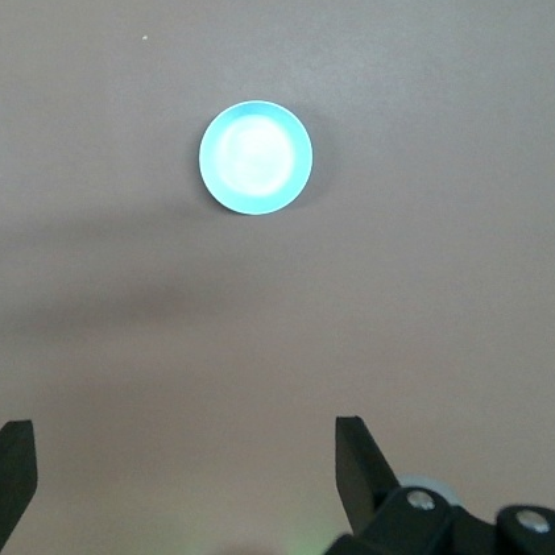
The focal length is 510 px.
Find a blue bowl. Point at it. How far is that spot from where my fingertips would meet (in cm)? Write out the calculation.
Where the fingertips would meet: pixel (185, 426), depth ≈ 16.4 cm
Blue bowl: pixel (255, 158), depth ≈ 58.5 cm
Ahead = object depth − fingertip depth = 58.5 − 16.4 = 42.1 cm
Right of the fingertips ≈ 5.1 cm
Down from the fingertips ≈ -15.3 cm
Straight-line distance = √(ahead² + right² + down²) = √(42.1² + 5.1² + (-15.3)²) = 45.1 cm
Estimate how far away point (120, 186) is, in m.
0.595
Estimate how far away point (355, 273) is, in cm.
61.0
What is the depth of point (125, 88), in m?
0.574
